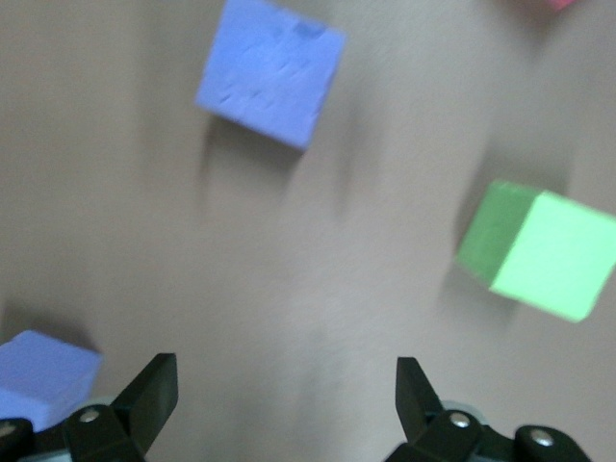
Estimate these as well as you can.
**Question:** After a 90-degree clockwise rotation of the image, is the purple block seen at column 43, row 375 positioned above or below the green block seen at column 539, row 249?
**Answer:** Above.

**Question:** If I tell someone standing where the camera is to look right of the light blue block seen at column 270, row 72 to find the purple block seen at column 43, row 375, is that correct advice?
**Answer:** No.

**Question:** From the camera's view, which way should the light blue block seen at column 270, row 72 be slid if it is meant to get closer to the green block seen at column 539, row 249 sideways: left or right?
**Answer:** Right.

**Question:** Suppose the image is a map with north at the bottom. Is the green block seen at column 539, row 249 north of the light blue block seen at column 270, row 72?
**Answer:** Yes.

